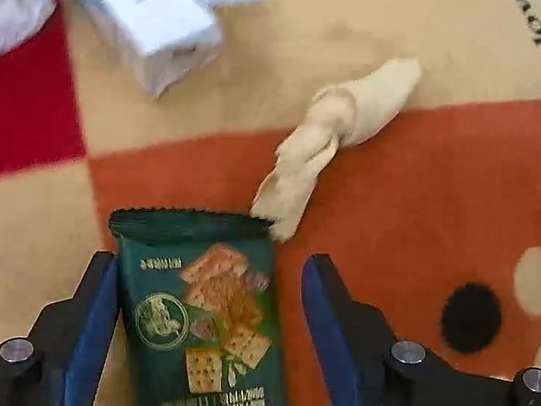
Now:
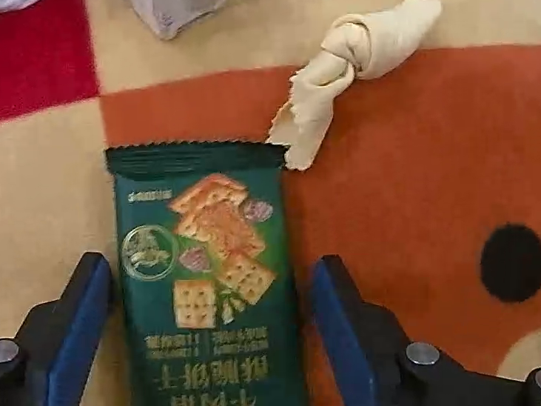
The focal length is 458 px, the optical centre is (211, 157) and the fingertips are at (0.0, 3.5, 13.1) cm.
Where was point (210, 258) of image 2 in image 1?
[216, 327]
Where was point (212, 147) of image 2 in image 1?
[202, 217]
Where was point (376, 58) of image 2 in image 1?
[359, 127]
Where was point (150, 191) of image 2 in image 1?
[160, 259]
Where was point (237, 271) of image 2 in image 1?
[239, 338]
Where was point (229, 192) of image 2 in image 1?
[233, 263]
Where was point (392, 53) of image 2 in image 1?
[374, 122]
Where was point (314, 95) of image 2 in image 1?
[300, 170]
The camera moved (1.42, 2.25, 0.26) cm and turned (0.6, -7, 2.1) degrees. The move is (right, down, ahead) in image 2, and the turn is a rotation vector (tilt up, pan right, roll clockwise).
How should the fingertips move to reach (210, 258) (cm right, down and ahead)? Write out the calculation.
In image 1: (216, 327)
Lens distortion: too large to triangulate
Estimated depth ~ 11.2 cm
Right of the camera = (x - centre x) * depth / focal length = (210 - 211) * 11.2 / 458 = 0.0 cm
Down from the camera = (y - centre y) * depth / focal length = (258 - 157) * 11.2 / 458 = 2.5 cm
Offset = (right, down, depth) - fingertips = (0.0, 2.5, 11.2) - (0.0, 3.5, 13.1) = (0.0, -1.0, -1.9) cm
Between the fingers? maybe
